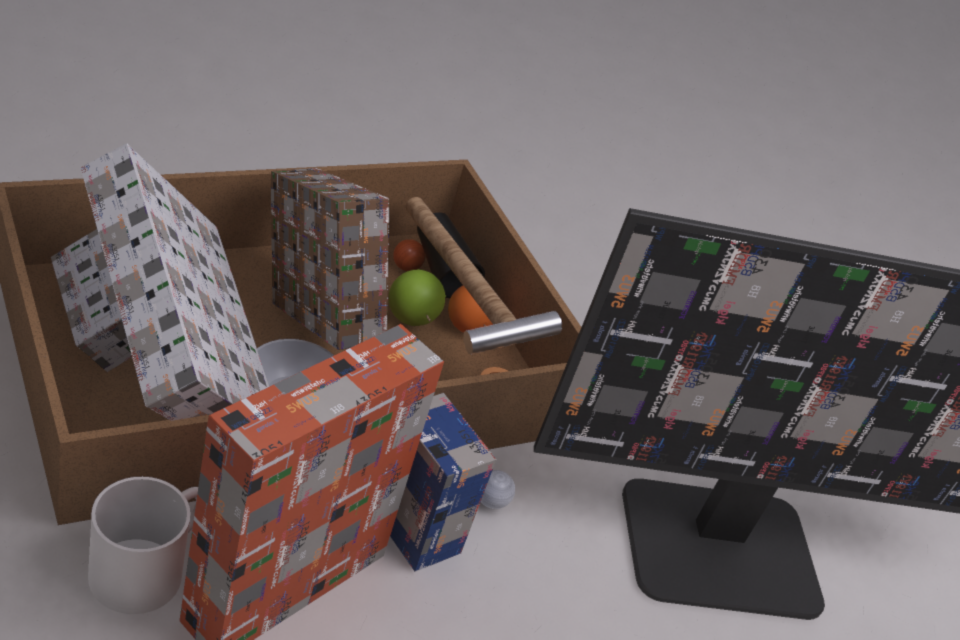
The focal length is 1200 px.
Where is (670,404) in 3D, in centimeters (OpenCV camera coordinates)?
(19.1, 8.5, 120.2)

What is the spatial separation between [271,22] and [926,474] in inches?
50.75

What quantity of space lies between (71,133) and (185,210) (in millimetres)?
426

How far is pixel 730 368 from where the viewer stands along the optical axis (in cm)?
117.2

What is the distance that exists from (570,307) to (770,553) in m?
0.441

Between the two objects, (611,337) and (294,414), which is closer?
(294,414)

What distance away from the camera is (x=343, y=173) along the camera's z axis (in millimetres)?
1538

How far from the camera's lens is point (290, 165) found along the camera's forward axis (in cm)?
172.2

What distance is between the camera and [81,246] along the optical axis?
54.16 inches

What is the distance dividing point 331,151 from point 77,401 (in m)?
0.624

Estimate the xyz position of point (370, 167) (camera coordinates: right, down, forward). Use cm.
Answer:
(-14.2, -19.7, 155.3)

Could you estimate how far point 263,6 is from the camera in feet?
6.725

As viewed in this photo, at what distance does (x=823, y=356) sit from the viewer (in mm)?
1166

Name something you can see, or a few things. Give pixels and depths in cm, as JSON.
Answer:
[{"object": "box", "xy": [442, 488], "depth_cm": 115.4}]

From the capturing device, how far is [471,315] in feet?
4.895

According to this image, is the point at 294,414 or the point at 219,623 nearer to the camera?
the point at 294,414

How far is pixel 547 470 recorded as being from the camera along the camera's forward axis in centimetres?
139.3

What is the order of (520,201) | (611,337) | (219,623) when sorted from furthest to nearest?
(520,201)
(611,337)
(219,623)
